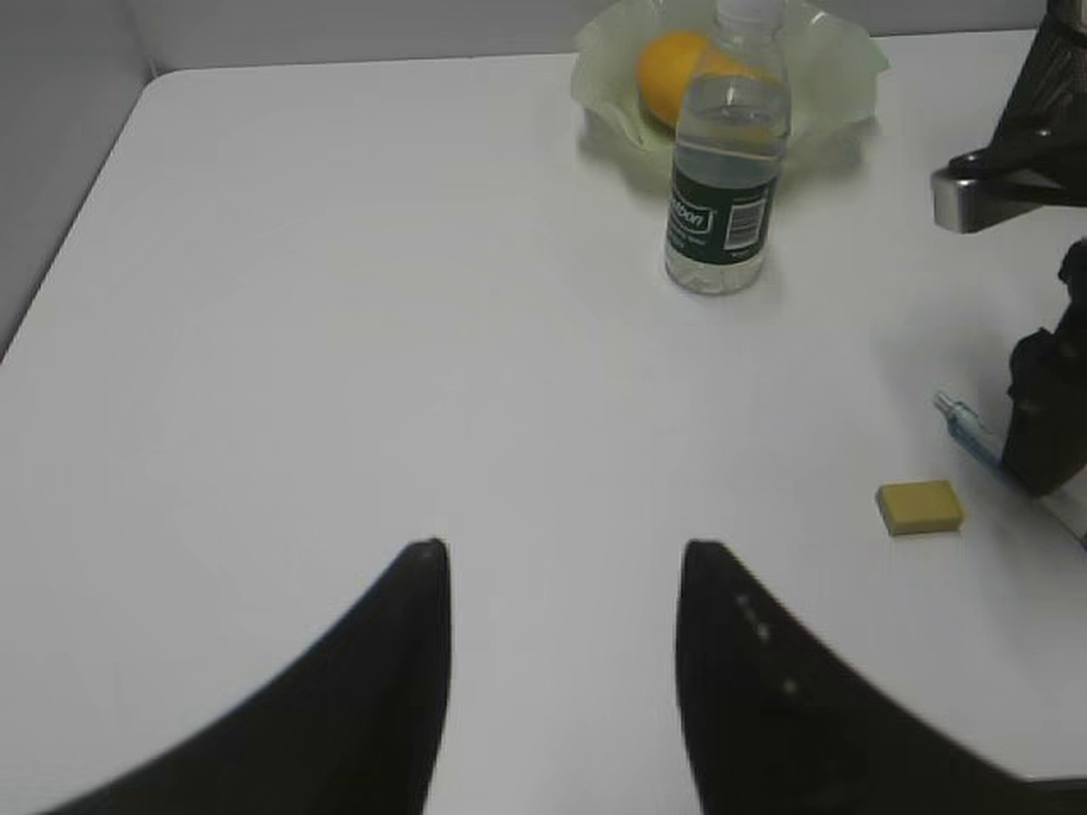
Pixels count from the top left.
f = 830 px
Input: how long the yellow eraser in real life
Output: Roughly 35 mm at its longest.
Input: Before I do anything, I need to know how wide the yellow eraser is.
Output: Just about 23 mm.
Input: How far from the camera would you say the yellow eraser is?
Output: 384 mm from the camera.
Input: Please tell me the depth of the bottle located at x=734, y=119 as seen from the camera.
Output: Roughly 419 mm.
